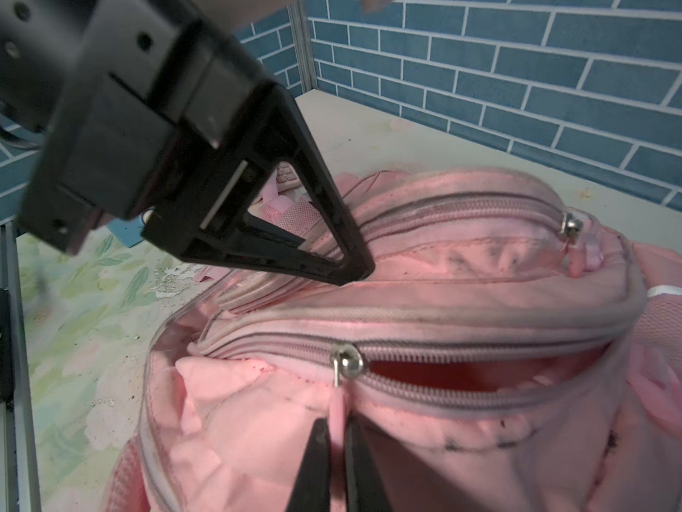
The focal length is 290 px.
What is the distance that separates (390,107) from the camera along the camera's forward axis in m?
0.679

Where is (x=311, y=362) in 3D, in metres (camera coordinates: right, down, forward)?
(-0.010, 0.035, 0.100)

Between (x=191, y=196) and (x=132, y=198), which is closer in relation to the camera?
(x=132, y=198)

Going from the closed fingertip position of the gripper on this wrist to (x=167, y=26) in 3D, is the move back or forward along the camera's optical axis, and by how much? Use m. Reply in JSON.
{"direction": "back", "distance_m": 0.034}

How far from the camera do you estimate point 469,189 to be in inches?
4.60

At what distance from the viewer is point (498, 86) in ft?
1.610

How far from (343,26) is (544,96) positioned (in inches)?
17.47

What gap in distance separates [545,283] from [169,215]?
142 millimetres

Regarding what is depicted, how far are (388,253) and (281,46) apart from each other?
80.9cm

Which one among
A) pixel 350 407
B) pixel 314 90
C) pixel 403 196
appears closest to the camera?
pixel 350 407

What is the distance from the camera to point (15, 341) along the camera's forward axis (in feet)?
1.181

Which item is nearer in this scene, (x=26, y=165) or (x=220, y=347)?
(x=220, y=347)

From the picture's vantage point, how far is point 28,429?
0.935ft

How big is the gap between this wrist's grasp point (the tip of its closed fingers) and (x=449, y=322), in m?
0.051

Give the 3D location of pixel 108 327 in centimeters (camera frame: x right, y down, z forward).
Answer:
(-29.8, 8.7, 35.8)

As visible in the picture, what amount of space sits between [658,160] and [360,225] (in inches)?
19.47

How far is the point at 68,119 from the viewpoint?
0.202 ft

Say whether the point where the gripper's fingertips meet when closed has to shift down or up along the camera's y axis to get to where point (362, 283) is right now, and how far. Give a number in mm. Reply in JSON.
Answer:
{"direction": "up", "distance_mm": 43}

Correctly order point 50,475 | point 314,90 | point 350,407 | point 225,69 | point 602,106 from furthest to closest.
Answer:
point 314,90, point 602,106, point 50,475, point 350,407, point 225,69

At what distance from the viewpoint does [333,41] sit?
2.313 feet

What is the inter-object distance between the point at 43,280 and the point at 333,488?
0.579 m

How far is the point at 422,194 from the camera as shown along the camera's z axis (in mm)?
121

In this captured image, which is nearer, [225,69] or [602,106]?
[225,69]

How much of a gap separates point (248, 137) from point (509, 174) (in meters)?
0.100

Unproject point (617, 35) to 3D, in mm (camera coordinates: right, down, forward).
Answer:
(331, -248, 366)

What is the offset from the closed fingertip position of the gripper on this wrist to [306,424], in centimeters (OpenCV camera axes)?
(-0.8, -0.1, 0.3)

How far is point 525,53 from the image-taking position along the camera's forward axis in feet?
1.450
